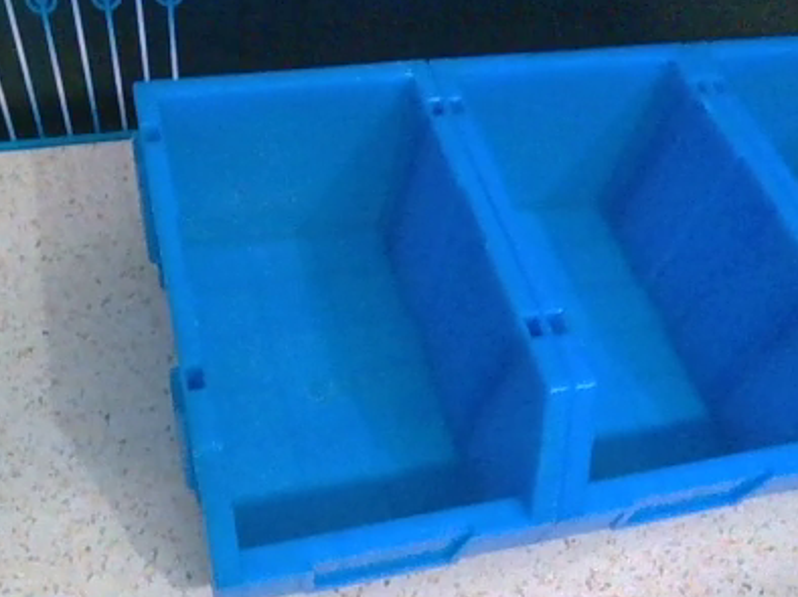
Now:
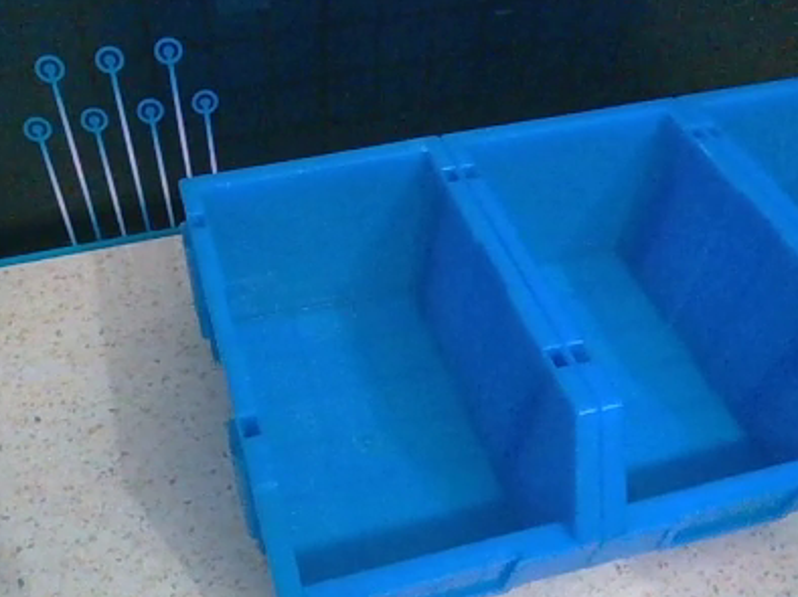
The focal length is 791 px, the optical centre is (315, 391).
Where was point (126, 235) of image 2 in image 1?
[72, 135]
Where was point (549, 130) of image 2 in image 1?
[546, 67]
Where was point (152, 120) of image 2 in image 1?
[108, 7]
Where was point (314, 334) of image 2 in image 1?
[272, 266]
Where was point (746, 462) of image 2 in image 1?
[705, 441]
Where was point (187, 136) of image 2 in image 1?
[146, 30]
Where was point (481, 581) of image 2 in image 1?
[428, 552]
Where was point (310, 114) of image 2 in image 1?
[286, 18]
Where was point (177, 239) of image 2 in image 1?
[128, 146]
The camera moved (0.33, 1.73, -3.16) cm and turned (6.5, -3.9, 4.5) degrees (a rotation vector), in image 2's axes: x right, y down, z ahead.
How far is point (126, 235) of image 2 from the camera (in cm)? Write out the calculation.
Match in image 1: (72, 135)
Lens distortion: small
With the camera's turn undone = (72, 135) rotated by (-6.5, 3.9, -4.5) degrees = (121, 251)
Parallax in y = 251 − 235 = 16 px
Pixels from centre = 251 − 391 = -140 px
Depth = (focal length × move down − pixels from centre × move ahead) ÷ parallax = (791 × 1.73 − (-140) × (-3.16)) ÷ 16 = (1368.43 − 442.4) ÷ 16 = 926.03 ÷ 16 = 57.9 cm
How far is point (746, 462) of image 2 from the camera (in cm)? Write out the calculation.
Match in image 1: (705, 441)
Lens distortion: small
With the camera's turn undone = (705, 441) rotated by (-6.5, 3.9, -4.5) degrees = (786, 501)
Parallax in x = 786 − 746 = 40 px
Pixels from centre = 786 − 315 = 471 px
Depth = (focal length × move right − pixels from centre × move ahead) ÷ parallax = (791 × 0.33 − 471 × (-3.16)) ÷ 40 = (261.03 − (-1488.36)) ÷ 40 = 1749.39 ÷ 40 = 43.7 cm
